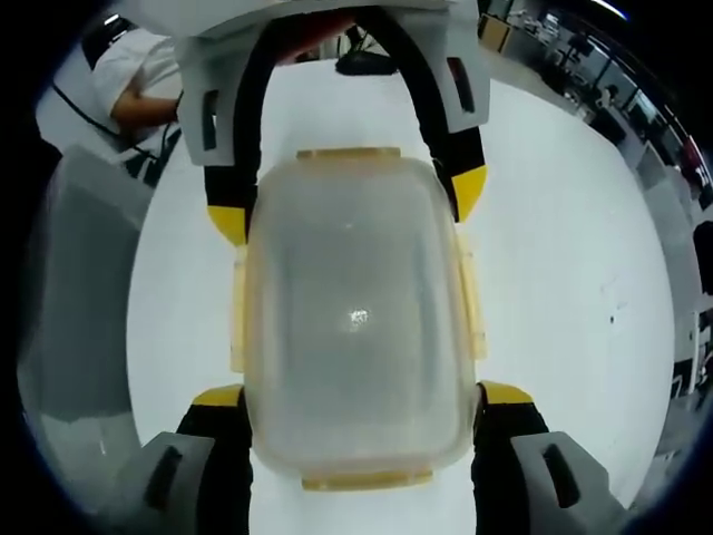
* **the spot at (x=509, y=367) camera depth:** 15.8 cm.
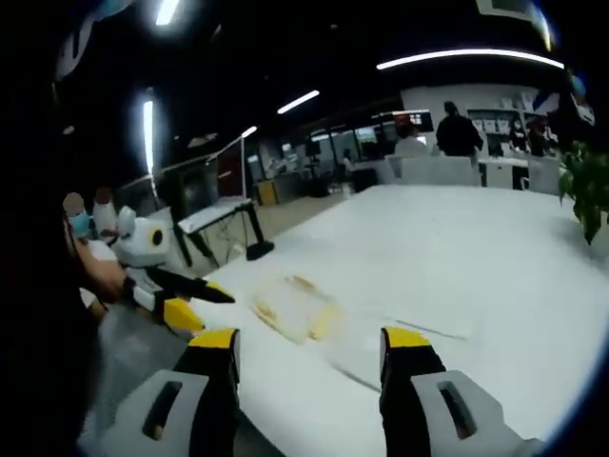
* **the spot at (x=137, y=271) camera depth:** 18.6 cm.
